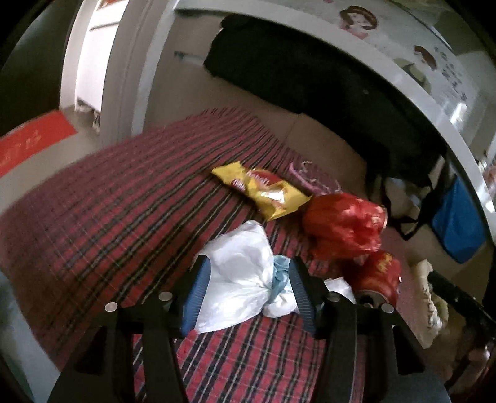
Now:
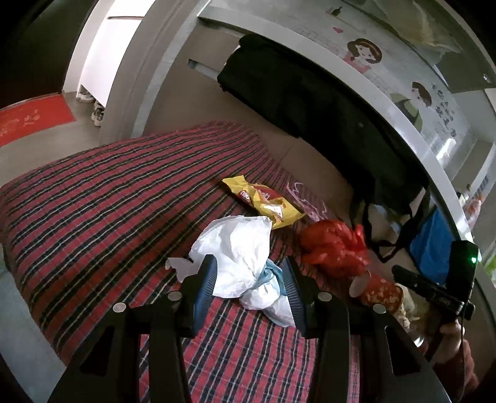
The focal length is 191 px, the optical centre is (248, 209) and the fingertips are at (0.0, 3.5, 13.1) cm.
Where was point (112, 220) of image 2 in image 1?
[94, 232]
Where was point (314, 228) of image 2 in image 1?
[322, 213]
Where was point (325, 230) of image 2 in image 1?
[334, 215]
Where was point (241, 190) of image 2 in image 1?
[234, 179]
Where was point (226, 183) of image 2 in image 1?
[216, 174]
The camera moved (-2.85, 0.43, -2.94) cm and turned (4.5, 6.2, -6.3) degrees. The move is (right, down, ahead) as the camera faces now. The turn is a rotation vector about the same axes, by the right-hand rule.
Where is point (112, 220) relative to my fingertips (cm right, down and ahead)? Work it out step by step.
Match in image 1: (94, 232)
Lens distortion: too large to triangulate
Estimated depth ≈ 13.7 cm
Right of the camera ≈ -11.9 cm
Down from the camera ≈ 1.0 cm
Offset = (right, down, depth) - fingertips = (-11.9, 1.0, 13.7) - (0.0, 3.5, 13.1) = (-11.9, -2.5, 0.6) cm
Between the fingers? no
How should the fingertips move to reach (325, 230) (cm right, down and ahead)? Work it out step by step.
Match in image 1: (334, 215)
Lens distortion: small
With the camera's turn undone = (334, 215) rotated by (-4.5, -6.2, 6.3) degrees = (309, 238)
Shift in x = 309 - 325 = -16 px
Pixels from centre = 309 - 248 = 61 px
Depth = (focal length × move right - pixels from centre × move ahead) / shift = (191 × (-2.85) - 61 × (-2.94)) / (-16) = (-544.35 - (-179.34)) / (-16) = -365.01 / (-16) = 22.8 cm
Right of the camera ≈ 9.8 cm
Down from the camera ≈ 2.7 cm
Offset = (right, down, depth) - fingertips = (9.8, 2.7, 22.8) - (0.0, 3.5, 13.1) = (9.8, -0.8, 9.7) cm
Between the fingers? no
